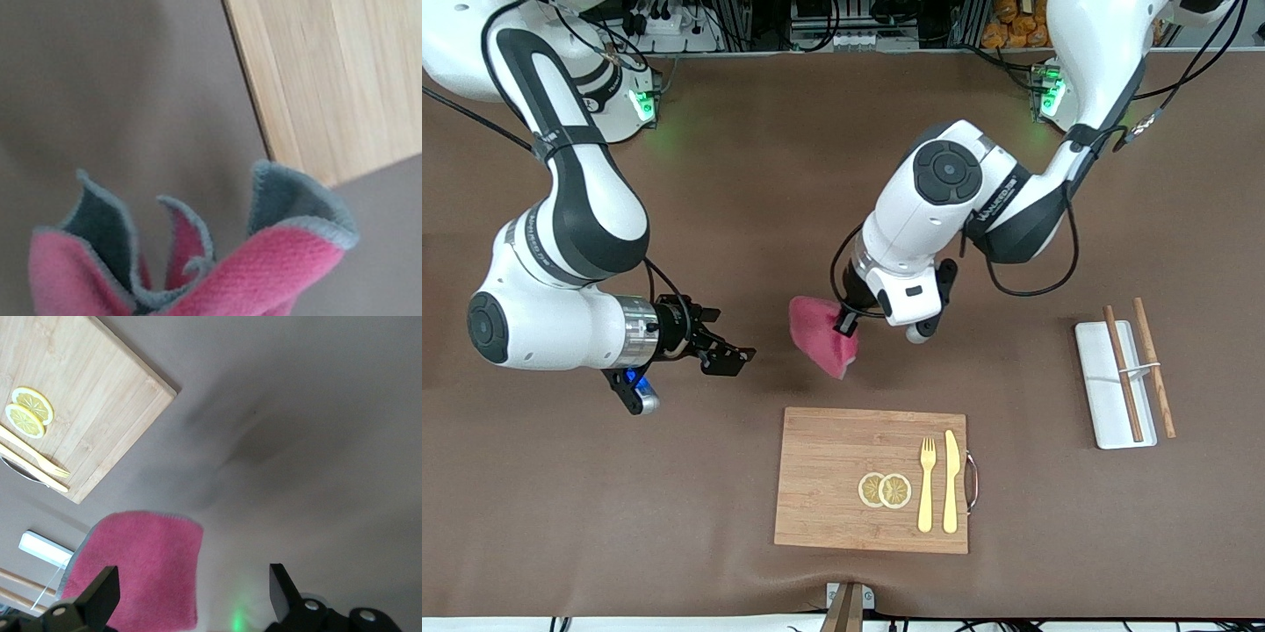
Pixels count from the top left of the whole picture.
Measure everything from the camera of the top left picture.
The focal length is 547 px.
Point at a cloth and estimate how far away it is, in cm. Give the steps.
Position in the image: (172, 294)
Endpoints: (31, 294), (343, 256)
Size in the image = sqrt((343 - 31)^2 + (294 - 256)^2) = 314 px
Actual size: about 9.9 cm
Distance from the camera = focal length * actual size / size in the image = 547 * 9.9 / 314 = 17.2 cm
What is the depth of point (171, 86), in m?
0.37
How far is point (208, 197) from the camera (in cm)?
40.6
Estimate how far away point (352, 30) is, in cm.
36.9
